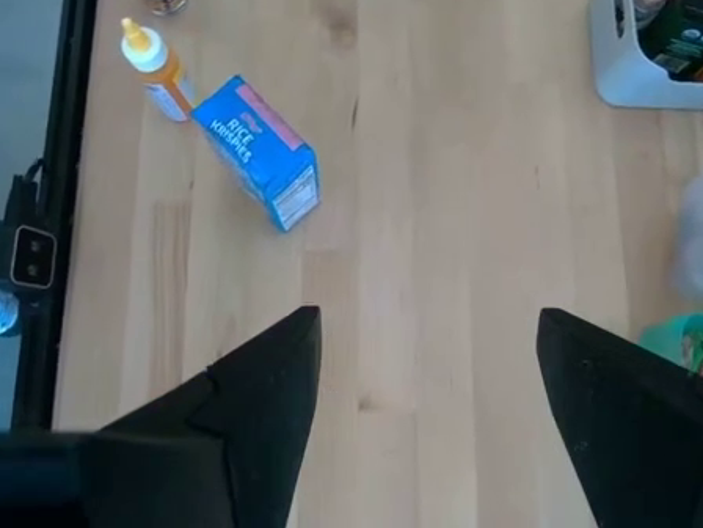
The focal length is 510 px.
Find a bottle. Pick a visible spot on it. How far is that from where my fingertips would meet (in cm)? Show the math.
Where the fingertips would meet: pixel (436, 330), depth ≈ 10.9 cm
Bottle: pixel (146, 51), depth ≈ 35.0 cm
Forward = object depth - fingertip depth = 35.0 - 10.9 = 24.1 cm
Right of the fingertips ≈ -17.7 cm
Down from the fingertips ≈ -15.1 cm
Total distance = √(forward² + right² + down²) = √(24.1² + (-17.7)² + (-15.1)²) = 33.5 cm
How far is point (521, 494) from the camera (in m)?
0.407
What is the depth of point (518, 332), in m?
0.431
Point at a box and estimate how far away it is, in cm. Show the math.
Pixel: (265, 151)
Edge pixels: (236, 174), (289, 127)
Size in the image = √((289 - 236)² + (174 - 127)²) = 71 px
Physical size ≈ 4.6 cm
Distance = focal length · physical size / size in the image = 510 · 4.6 / 71 = 33.0 cm
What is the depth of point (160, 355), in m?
0.406
